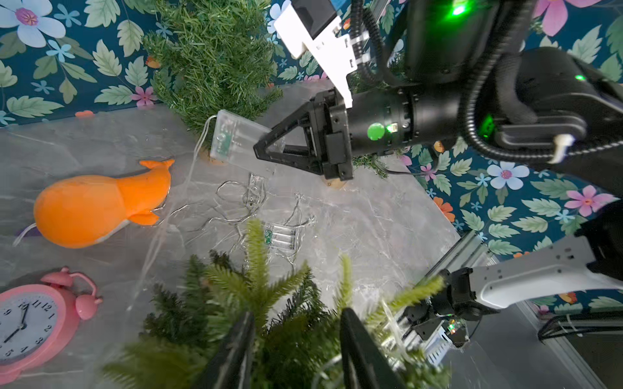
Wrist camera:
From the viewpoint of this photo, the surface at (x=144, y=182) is 16.3 inches away.
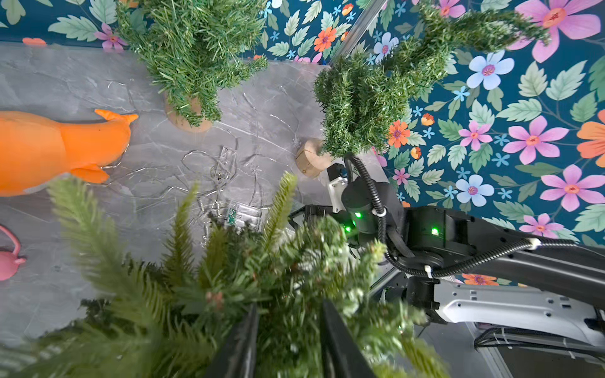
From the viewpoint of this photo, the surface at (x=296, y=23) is 25.5 inches away.
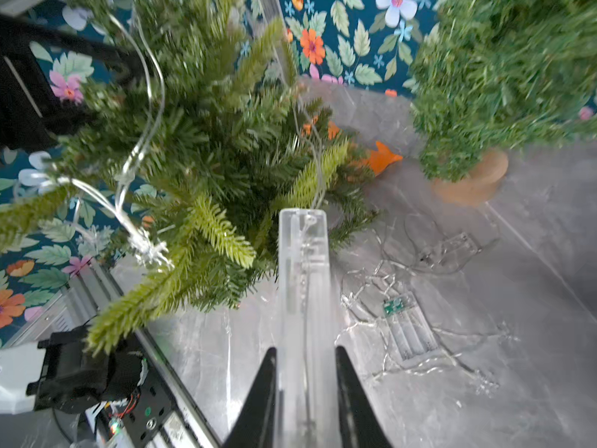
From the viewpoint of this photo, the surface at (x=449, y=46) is 9.5 inches away.
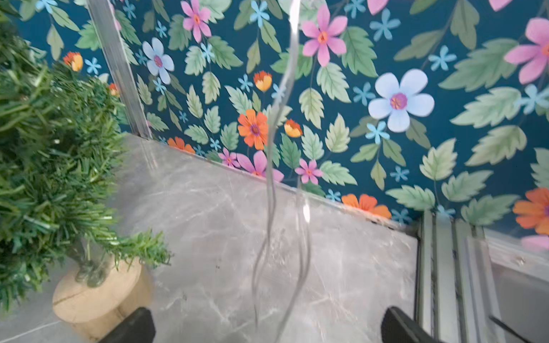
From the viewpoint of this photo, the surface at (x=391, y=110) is 15.2 inches away.
